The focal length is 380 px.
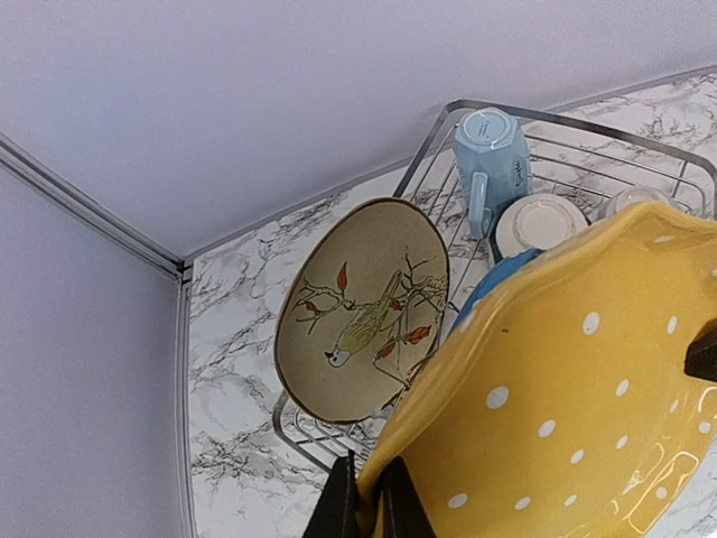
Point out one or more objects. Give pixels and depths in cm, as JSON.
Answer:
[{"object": "pale bowl", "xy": [538, 221], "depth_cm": 32.0}, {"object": "cream bird-motif plate", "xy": [364, 309], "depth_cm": 32.0}, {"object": "pale blue mug", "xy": [491, 150], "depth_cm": 31.9}]

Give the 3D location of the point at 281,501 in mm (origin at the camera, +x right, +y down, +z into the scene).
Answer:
(-100, 268, 389)

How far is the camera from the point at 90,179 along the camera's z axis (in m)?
0.459

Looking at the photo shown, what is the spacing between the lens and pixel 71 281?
44.1 centimetres

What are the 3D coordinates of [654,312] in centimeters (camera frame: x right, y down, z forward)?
(11.1, 1.4, 11.6)

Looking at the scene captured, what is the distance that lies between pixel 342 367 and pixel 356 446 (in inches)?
5.15

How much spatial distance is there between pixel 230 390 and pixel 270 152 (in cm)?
33.4

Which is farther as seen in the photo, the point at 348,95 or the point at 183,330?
the point at 183,330

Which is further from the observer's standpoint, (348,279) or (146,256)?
(146,256)

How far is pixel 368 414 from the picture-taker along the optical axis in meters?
0.335

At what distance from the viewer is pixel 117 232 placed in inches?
21.29

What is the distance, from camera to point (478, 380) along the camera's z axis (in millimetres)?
106

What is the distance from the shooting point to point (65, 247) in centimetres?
44.7

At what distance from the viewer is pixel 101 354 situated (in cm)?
45.5

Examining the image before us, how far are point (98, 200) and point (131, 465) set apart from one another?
411 millimetres

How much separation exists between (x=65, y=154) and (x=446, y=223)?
0.547 meters

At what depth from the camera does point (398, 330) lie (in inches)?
14.24

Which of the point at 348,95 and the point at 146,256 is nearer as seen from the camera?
the point at 348,95
